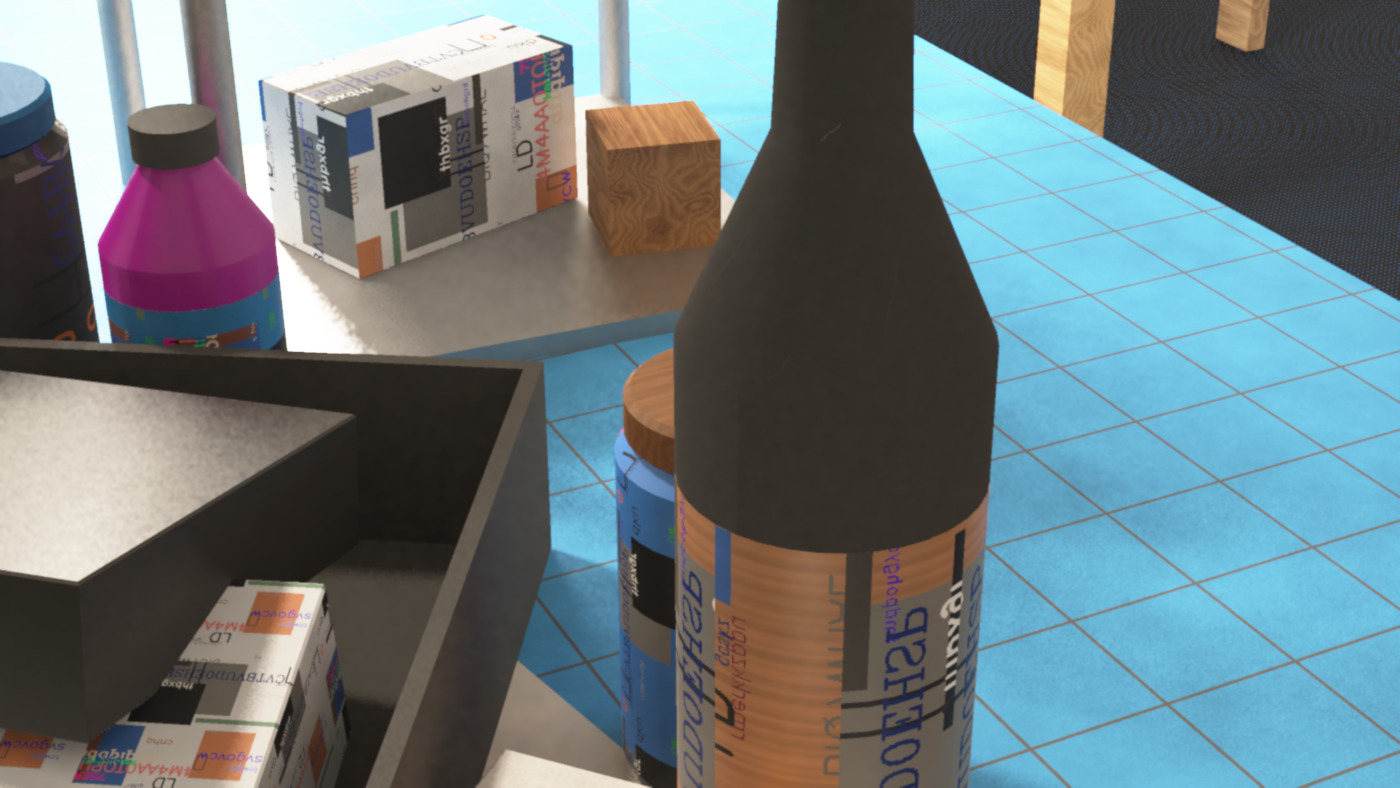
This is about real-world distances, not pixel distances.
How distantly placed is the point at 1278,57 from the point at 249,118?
9.309 ft

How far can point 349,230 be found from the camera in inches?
36.76

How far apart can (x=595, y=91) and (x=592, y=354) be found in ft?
1.052

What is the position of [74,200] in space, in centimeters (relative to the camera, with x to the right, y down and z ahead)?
(-23.2, -7.2, 79.1)

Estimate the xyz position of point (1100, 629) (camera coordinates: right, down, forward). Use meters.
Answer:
(0.135, 0.080, 0.719)

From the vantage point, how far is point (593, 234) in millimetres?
985

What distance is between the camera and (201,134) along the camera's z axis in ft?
2.392

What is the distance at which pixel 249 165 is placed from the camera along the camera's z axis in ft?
3.481

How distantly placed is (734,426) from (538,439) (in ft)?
0.845

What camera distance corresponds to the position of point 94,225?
3.350 feet

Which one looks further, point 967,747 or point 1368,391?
point 1368,391

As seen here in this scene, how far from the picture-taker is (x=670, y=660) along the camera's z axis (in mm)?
609

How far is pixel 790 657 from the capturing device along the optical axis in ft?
1.631

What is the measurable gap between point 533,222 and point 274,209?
0.391 feet

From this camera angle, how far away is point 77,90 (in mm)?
1186

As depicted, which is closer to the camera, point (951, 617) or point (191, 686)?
point (951, 617)

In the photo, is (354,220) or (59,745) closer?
(59,745)
